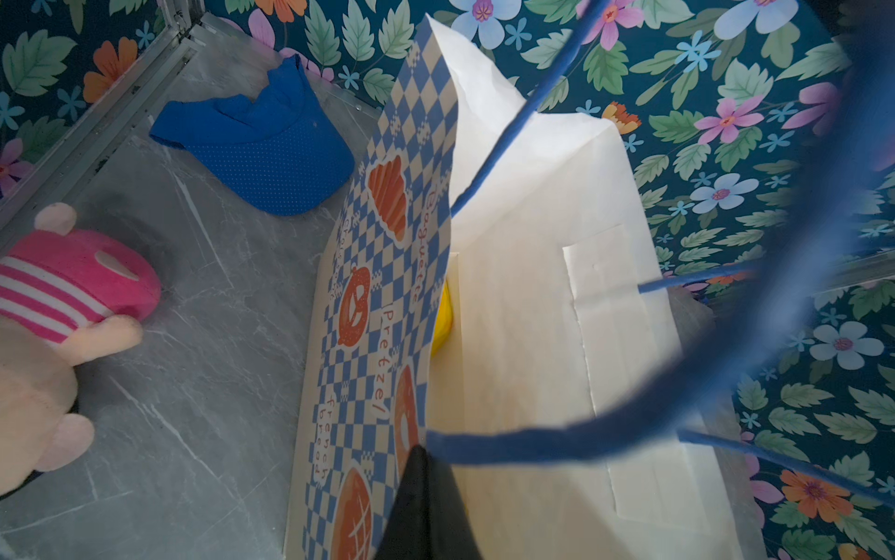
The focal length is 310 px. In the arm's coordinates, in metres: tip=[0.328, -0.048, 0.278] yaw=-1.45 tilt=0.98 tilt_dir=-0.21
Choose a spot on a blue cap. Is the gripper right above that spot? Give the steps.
Blue cap: at (261, 145)
Spot straight below the gripper: (382, 456)
Offset right in the picture ≈ -0.103 m
Offset up in the picture ≈ 0.291 m
Picture right, in the arm's axes = (cos(yaw), sin(yaw)) = (cos(-1.45), sin(-1.45)) = (0.121, -0.993)
Picture up, in the arm's axes = (-sin(yaw), cos(yaw)) = (0.993, 0.121)
Move = offset right × picture right + offset up × picture up = -0.103 × (0.121, -0.993) + 0.291 × (0.993, 0.121) = (0.276, 0.137) m
New position = tip + move = (0.328, -0.048) + (0.276, 0.137) = (0.604, 0.089) m
Length of the move = √(0.276² + 0.137²) = 0.308 m
Lined up (within 0.02 m)? 0.308 ≥ 0.02, so no
